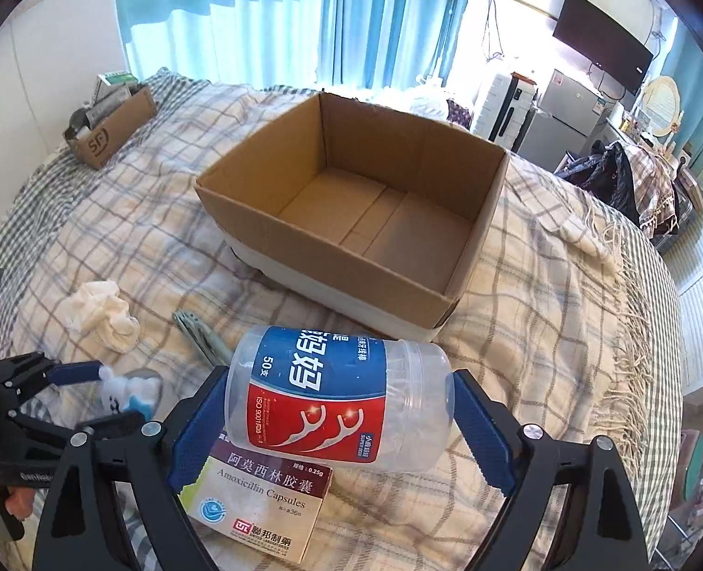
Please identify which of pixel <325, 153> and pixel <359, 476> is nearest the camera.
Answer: pixel <359, 476>
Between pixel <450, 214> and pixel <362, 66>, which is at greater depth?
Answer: pixel <362, 66>
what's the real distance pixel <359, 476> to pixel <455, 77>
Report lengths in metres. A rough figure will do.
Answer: 2.26 m
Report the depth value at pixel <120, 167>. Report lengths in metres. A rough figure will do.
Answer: 0.36 m
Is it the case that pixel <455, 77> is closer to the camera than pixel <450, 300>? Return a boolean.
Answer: false
